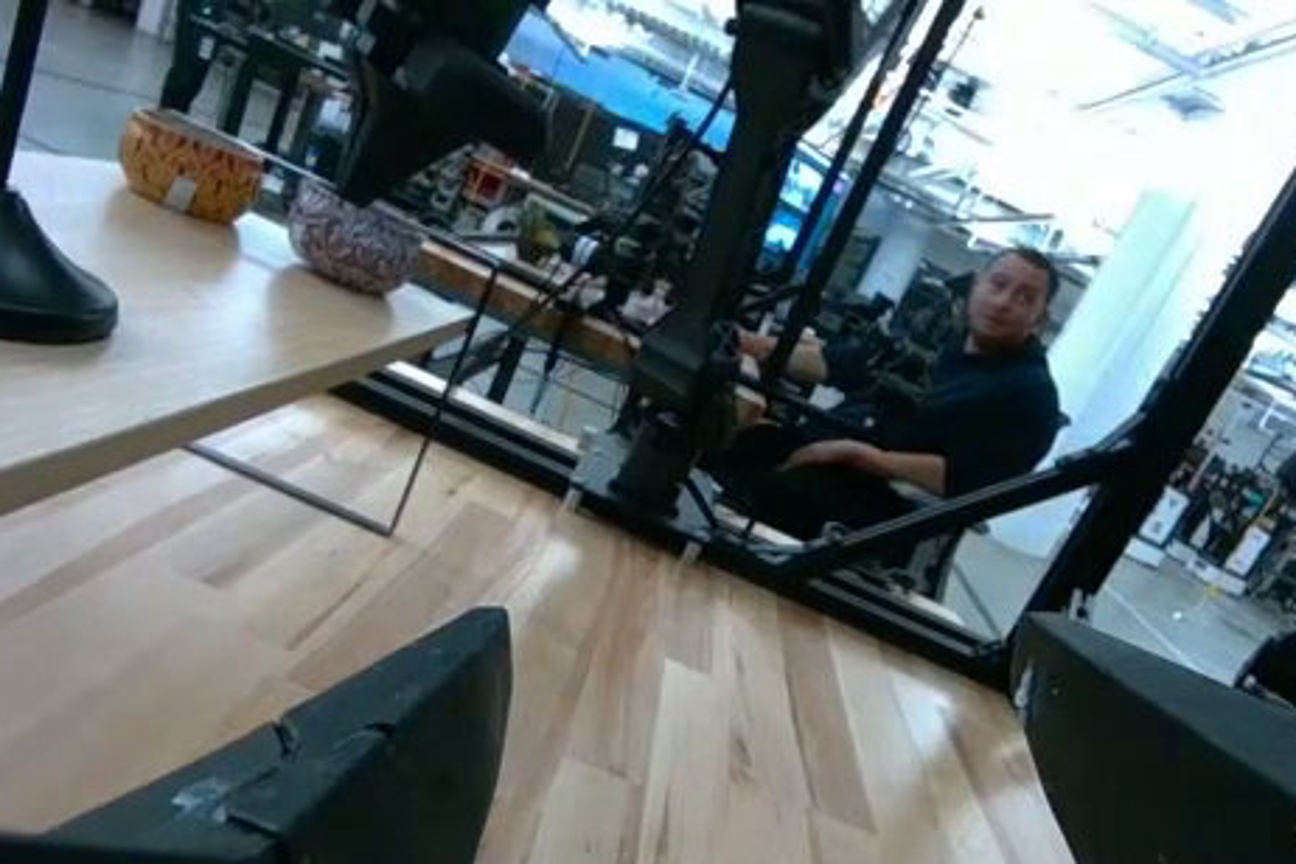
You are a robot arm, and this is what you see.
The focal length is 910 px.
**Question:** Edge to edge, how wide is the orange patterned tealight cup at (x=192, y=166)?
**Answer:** It's about 0.04 meters across.

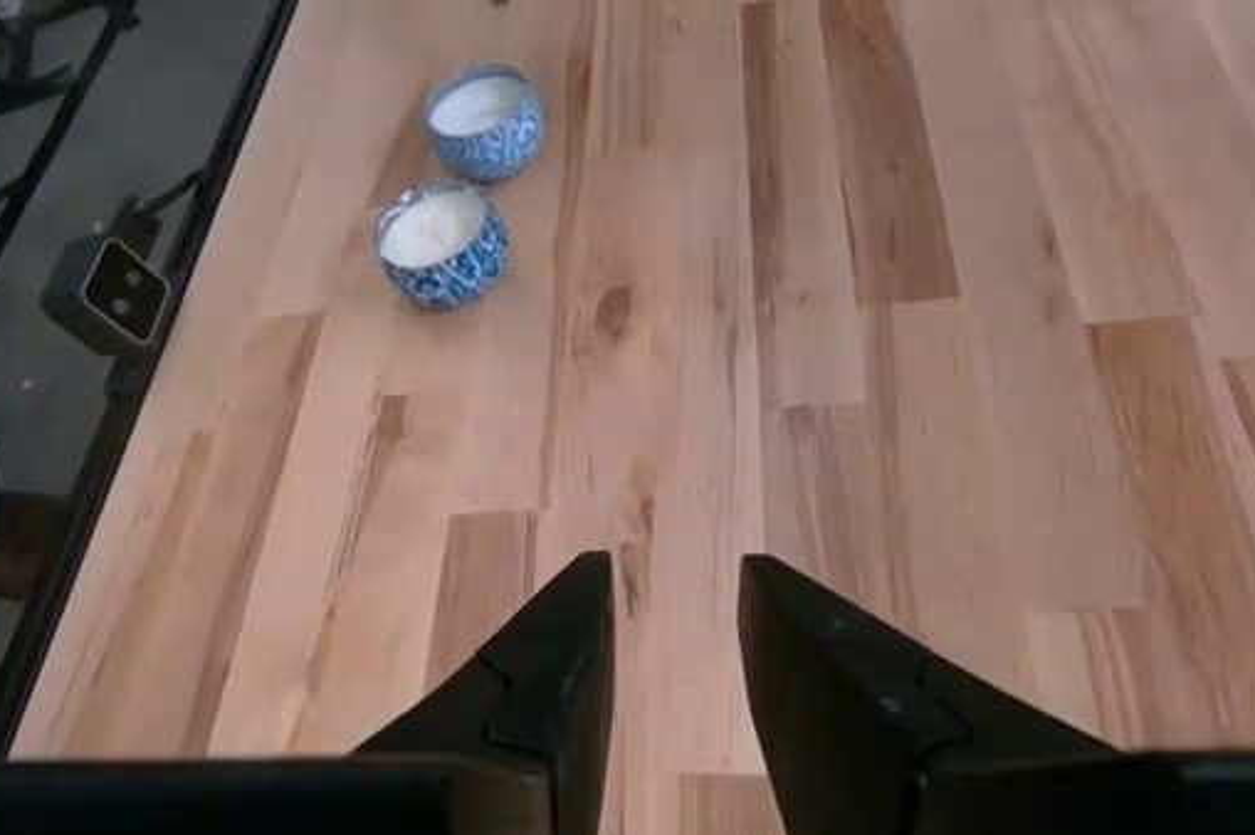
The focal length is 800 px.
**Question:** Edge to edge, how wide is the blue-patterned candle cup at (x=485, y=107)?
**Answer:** It's about 0.06 meters across.

